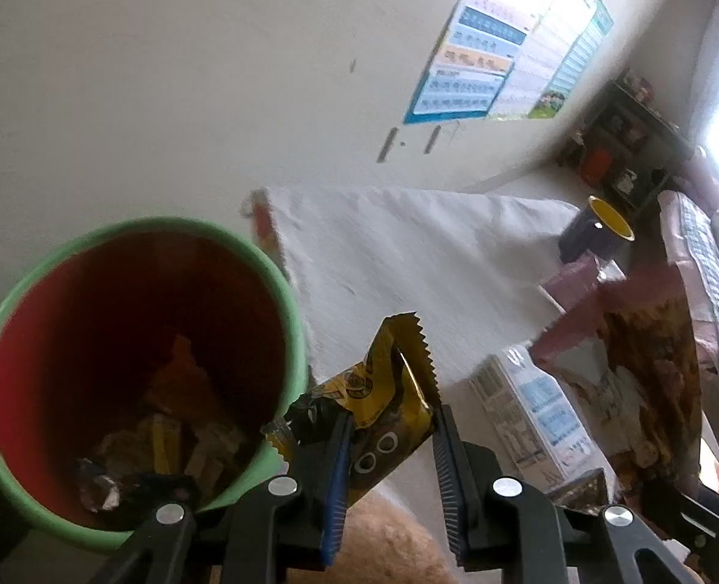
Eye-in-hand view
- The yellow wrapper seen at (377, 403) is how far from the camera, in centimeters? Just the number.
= 10.6
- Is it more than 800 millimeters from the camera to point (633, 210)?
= yes
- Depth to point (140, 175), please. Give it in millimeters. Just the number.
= 369
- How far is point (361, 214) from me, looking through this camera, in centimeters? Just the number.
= 37.5
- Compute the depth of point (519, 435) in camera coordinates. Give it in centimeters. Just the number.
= 23.8
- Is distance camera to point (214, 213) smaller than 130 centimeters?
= yes
